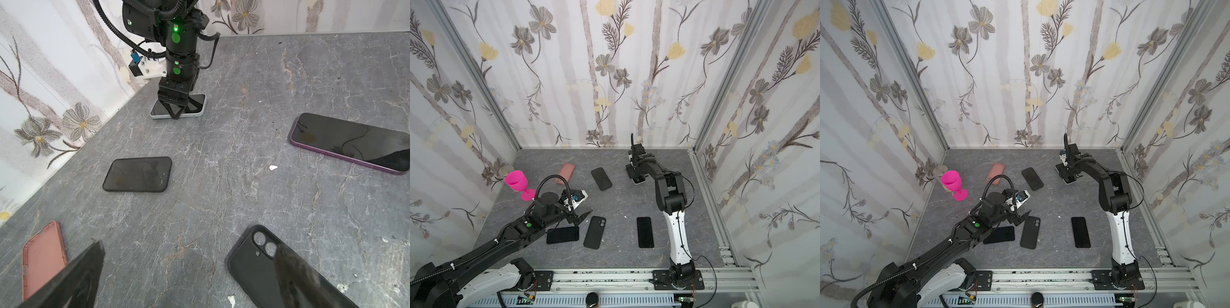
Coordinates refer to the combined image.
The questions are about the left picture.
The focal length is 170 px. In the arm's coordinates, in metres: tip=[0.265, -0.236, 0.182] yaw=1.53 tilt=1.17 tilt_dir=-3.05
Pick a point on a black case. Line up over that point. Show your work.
Black case: pixel (250, 266)
Where the gripper would land: (226, 280)
Gap right in the image ≈ 0.033 m
Gap up in the image ≈ 0.013 m
Image right, in the arm's axes = (cos(yaw), sin(yaw)) = (cos(1.53), sin(1.53)) = (0.041, 0.999)
Image up, in the arm's axes = (-sin(yaw), cos(yaw)) = (-0.999, 0.041)
Move = gap right * image right + gap up * image up = 0.033 * (0.041, 0.999) + 0.013 * (-0.999, 0.041) = (-0.012, 0.034) m
Target = tip + move = (0.265, -0.236) + (-0.012, 0.034) = (0.253, -0.202) m
Length of the move = sqrt((-0.012)^2 + 0.034^2) = 0.036 m
Lined up already (within 0.02 m)? 0.036 >= 0.02, so no
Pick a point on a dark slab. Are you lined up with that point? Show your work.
Dark slab: pixel (137, 174)
Where the gripper would land: (226, 280)
Gap right in the image ≈ -0.158 m
Gap up in the image ≈ 0.177 m
Image right, in the arm's axes = (cos(yaw), sin(yaw)) = (cos(1.53), sin(1.53)) = (0.041, 0.999)
Image up, in the arm's axes = (-sin(yaw), cos(yaw)) = (-0.999, 0.041)
Move = gap right * image right + gap up * image up = -0.158 * (0.041, 0.999) + 0.177 * (-0.999, 0.041) = (-0.183, -0.151) m
Target = tip + move = (0.265, -0.236) + (-0.183, -0.151) = (0.082, -0.387) m
Length of the move = sqrt((-0.183)^2 + (-0.151)^2) = 0.237 m
Lined up (within 0.02 m)? 0.237 >= 0.02, so no
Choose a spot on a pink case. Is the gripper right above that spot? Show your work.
Pink case: pixel (43, 256)
Where the gripper would land: (226, 280)
Gap right in the image ≈ -0.339 m
Gap up in the image ≈ 0.046 m
Image right, in the arm's axes = (cos(yaw), sin(yaw)) = (cos(1.53), sin(1.53)) = (0.041, 0.999)
Image up, in the arm's axes = (-sin(yaw), cos(yaw)) = (-0.999, 0.041)
Move = gap right * image right + gap up * image up = -0.339 * (0.041, 0.999) + 0.046 * (-0.999, 0.041) = (-0.060, -0.337) m
Target = tip + move = (0.265, -0.236) + (-0.060, -0.337) = (0.205, -0.573) m
Length of the move = sqrt((-0.060)^2 + (-0.337)^2) = 0.342 m
Lined up (within 0.02 m)? 0.342 >= 0.02, so no
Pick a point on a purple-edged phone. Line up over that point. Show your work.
Purple-edged phone: pixel (352, 144)
Where the gripper would land: (226, 280)
Gap right in the image ≈ 0.222 m
Gap up in the image ≈ 0.158 m
Image right, in the arm's axes = (cos(yaw), sin(yaw)) = (cos(1.53), sin(1.53)) = (0.041, 0.999)
Image up, in the arm's axes = (-sin(yaw), cos(yaw)) = (-0.999, 0.041)
Move = gap right * image right + gap up * image up = 0.222 * (0.041, 0.999) + 0.158 * (-0.999, 0.041) = (-0.149, 0.228) m
Target = tip + move = (0.265, -0.236) + (-0.149, 0.228) = (0.116, -0.008) m
Length of the move = sqrt((-0.149)^2 + 0.228^2) = 0.272 m
Lined up already (within 0.02 m)? 0.272 >= 0.02, so no
